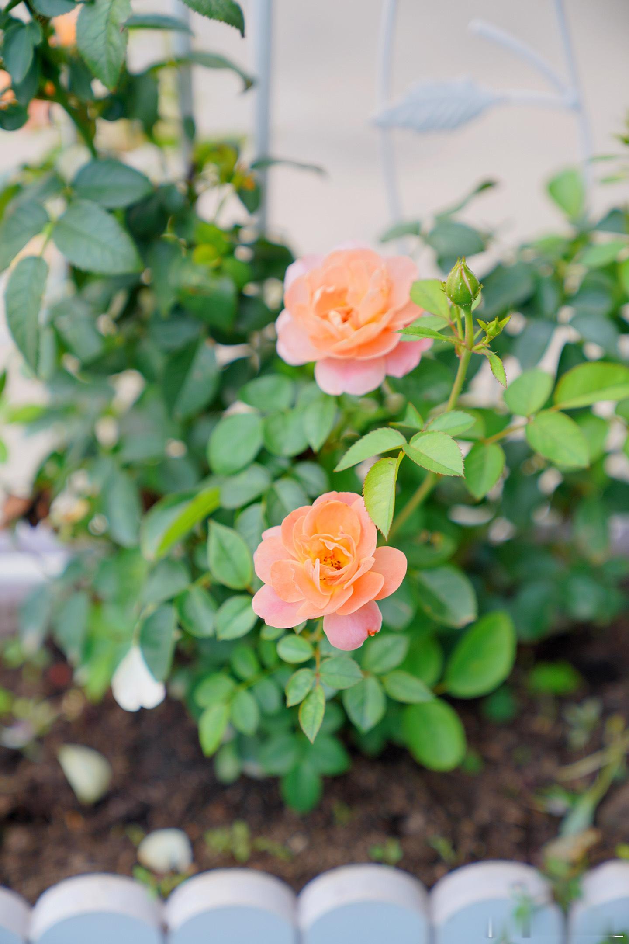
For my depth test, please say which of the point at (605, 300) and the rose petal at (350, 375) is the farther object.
the point at (605, 300)
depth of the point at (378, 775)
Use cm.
67.9 centimeters
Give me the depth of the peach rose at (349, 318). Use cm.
42.3 centimeters
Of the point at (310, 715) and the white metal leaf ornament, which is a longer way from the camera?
the white metal leaf ornament
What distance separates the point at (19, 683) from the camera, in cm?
80.1 centimeters
